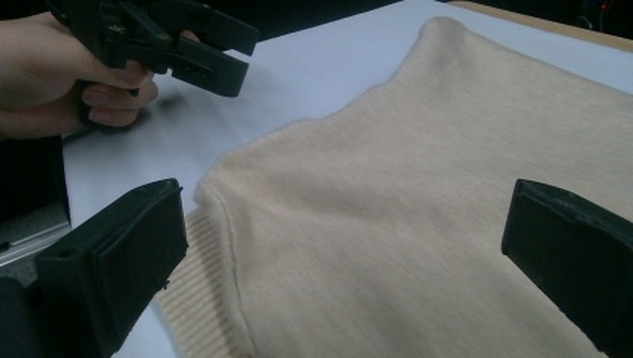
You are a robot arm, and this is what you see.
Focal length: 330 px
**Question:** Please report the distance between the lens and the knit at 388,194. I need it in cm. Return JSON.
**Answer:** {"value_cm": 18.8}

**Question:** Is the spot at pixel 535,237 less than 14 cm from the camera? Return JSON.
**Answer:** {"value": true}

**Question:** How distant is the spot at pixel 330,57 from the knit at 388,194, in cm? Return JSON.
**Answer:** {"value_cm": 21.6}

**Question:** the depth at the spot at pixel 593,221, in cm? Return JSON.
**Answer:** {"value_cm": 6.4}

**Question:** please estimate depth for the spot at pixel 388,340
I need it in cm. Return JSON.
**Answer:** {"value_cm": 13.1}

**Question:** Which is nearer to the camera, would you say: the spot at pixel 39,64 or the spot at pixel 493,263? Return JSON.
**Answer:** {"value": "spot at pixel 493,263"}

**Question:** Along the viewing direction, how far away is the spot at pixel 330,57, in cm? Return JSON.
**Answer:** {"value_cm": 34.9}

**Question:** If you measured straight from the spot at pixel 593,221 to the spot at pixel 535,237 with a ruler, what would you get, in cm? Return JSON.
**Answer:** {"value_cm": 1.4}

